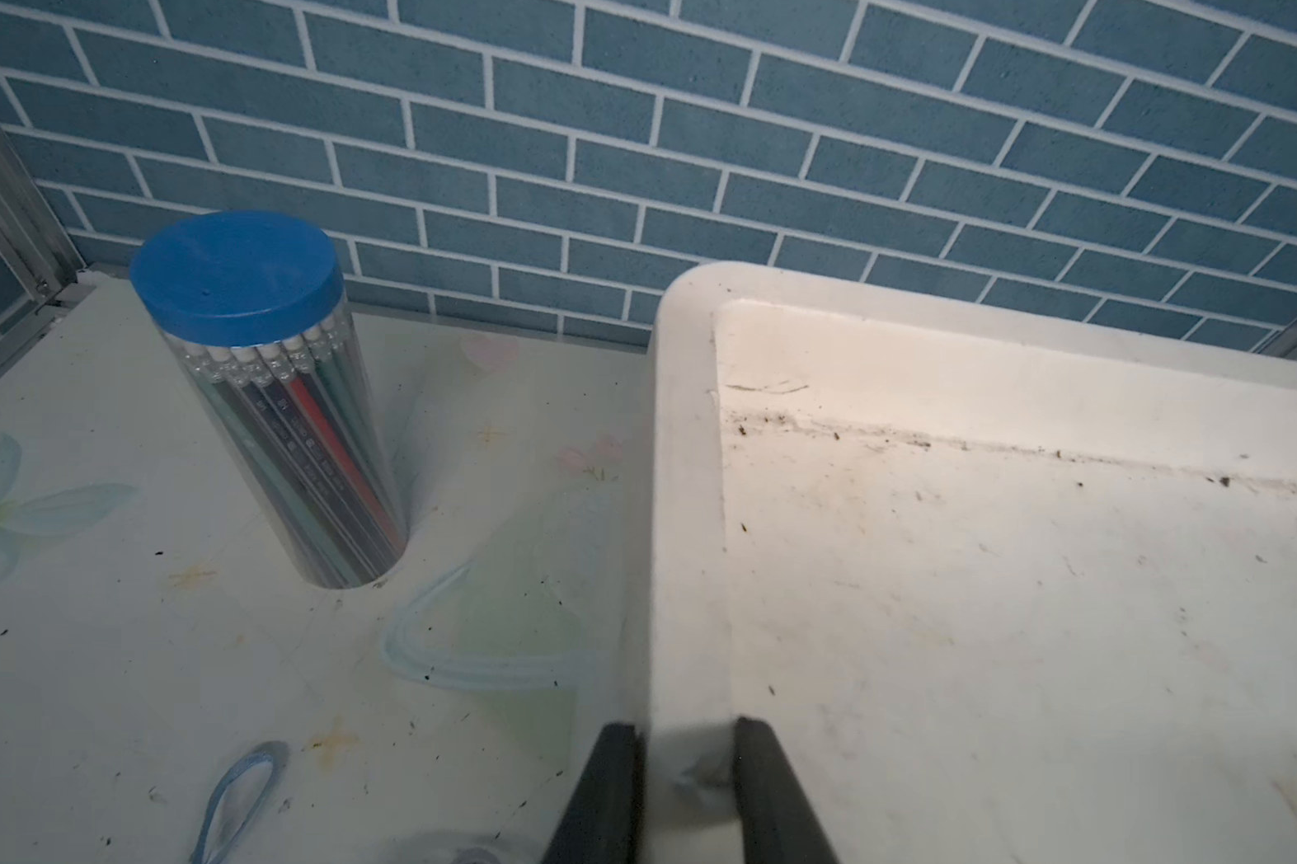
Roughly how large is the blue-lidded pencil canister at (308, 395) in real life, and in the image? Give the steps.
Physical span ≈ 20.3 cm
Edge pixels: (204, 216), (400, 555)
Span in pixels = √((400 - 204)² + (555 - 216)²) = 392 px
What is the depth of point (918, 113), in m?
0.413
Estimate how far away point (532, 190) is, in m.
0.453
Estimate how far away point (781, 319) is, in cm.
14.4
